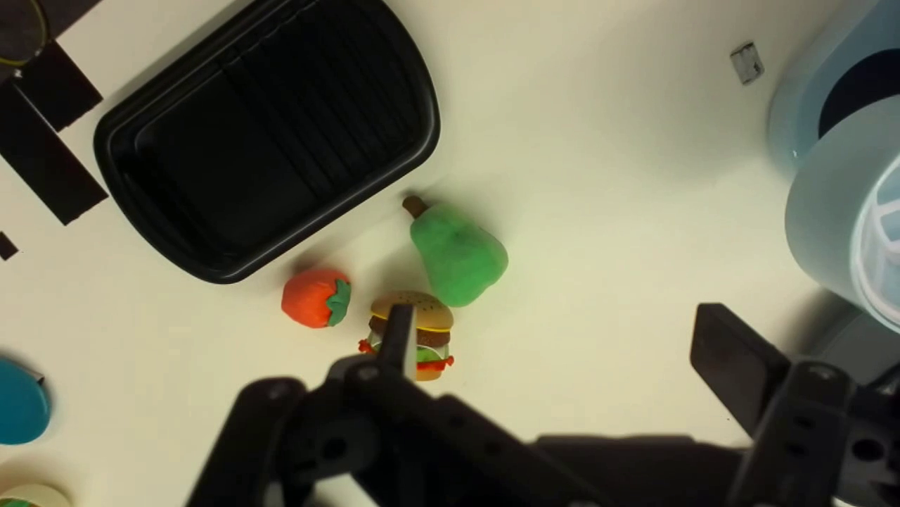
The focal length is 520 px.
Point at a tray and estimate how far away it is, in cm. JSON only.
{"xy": [283, 122], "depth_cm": 40.0}
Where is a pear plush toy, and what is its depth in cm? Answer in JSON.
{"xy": [464, 254], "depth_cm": 37.4}
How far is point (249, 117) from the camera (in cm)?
39.8
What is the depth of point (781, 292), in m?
0.463
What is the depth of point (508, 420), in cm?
50.7
